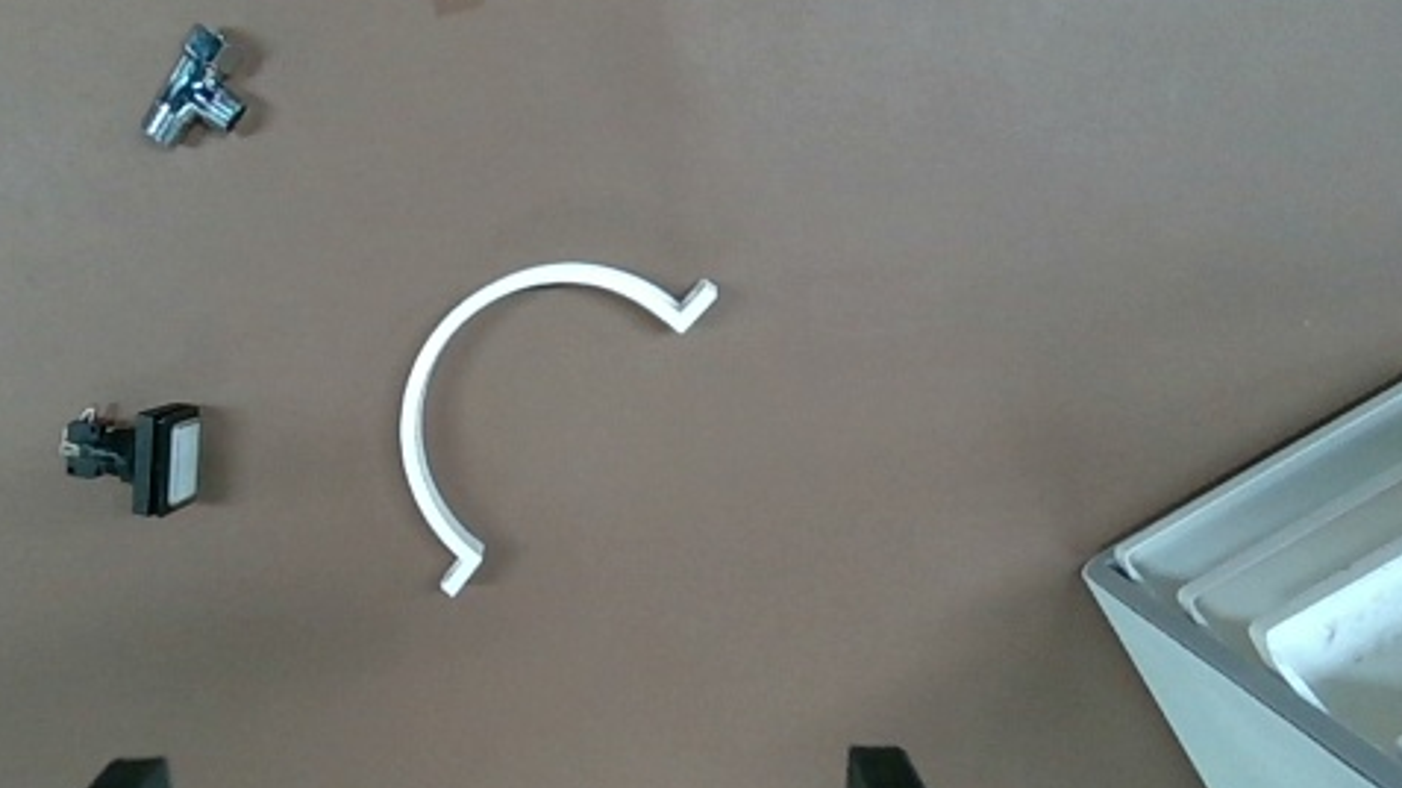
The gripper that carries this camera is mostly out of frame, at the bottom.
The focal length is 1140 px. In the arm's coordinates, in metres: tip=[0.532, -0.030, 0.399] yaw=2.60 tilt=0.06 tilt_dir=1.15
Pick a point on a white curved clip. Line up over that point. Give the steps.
White curved clip: at (680, 316)
Spot straight below the gripper: (562, 354)
Gap right in the image: about 0.057 m
Gap up in the image: about 0.020 m
Image right, in the arm's axes = (cos(yaw), sin(yaw)) = (cos(2.60), sin(2.60)) = (-0.857, 0.516)
Image up, in the arm's axes = (-sin(yaw), cos(yaw)) = (-0.516, -0.857)
Move = gap right * image right + gap up * image up = 0.057 * (-0.857, 0.516) + 0.020 * (-0.516, -0.857) = (-0.059, 0.012) m
Goal = tip + move = (0.532, -0.030) + (-0.059, 0.012) = (0.473, -0.018) m
Distance to move = sqrt((-0.059)^2 + 0.012^2) = 0.060 m
Already lined up (within 0.02 m)? 0.060 >= 0.02, so no
